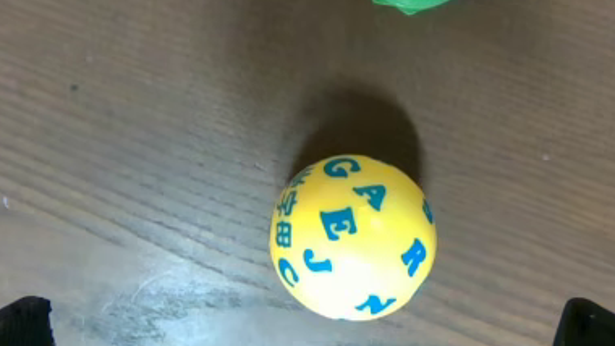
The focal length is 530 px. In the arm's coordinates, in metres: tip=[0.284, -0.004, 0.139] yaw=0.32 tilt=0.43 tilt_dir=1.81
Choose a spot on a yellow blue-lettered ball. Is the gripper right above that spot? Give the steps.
Yellow blue-lettered ball: at (352, 219)
Spot straight below the gripper: (283, 225)
Error right in the picture ≈ 0.024 m
Error up in the picture ≈ 0.005 m
Picture right, in the arm's axes = (cos(yaw), sin(yaw)) = (cos(0.32), sin(0.32)) = (0.949, 0.315)
Picture up, in the arm's axes = (-sin(yaw), cos(yaw)) = (-0.315, 0.949)
Move = error right × picture right + error up × picture up = 0.024 × (0.949, 0.315) + 0.005 × (-0.315, 0.949) = (0.021, 0.012) m
New position = tip + move = (0.284, -0.004) + (0.021, 0.012) = (0.305, 0.008) m
Distance to move = √(0.021² + 0.012²) = 0.024 m
Lined up (within 0.02 m)? 0.024 ≥ 0.02, so no
